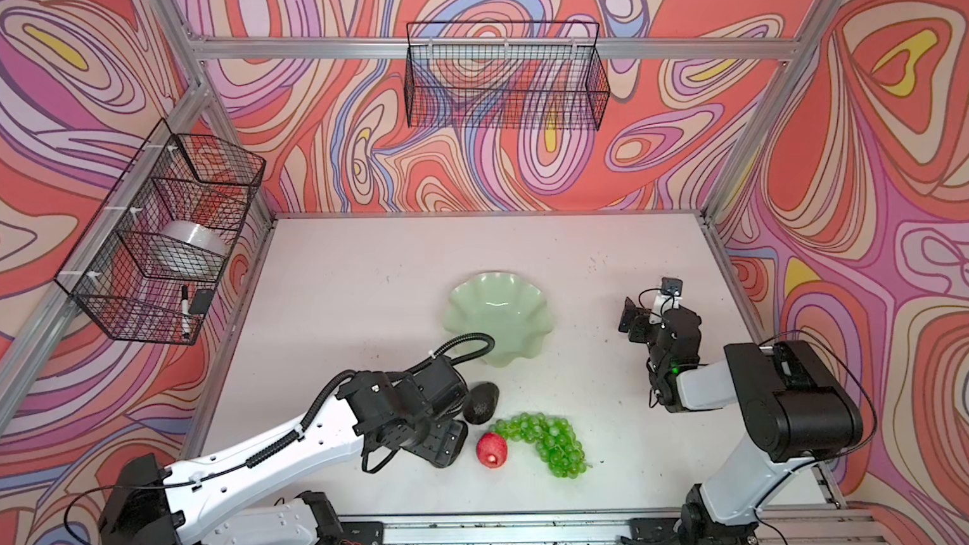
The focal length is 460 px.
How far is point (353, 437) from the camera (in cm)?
49.2
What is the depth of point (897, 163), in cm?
72.9
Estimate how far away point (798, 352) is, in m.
0.547
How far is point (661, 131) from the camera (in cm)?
110.2
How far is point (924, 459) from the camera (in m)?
0.691
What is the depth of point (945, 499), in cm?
66.1
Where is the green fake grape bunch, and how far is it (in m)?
(556, 442), 0.820 m
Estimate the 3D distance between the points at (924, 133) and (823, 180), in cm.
20.3
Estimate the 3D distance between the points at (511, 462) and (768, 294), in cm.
70.2
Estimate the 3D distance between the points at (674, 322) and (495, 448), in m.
0.369
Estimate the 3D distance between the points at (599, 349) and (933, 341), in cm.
51.2
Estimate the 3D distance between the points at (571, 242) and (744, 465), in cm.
68.9
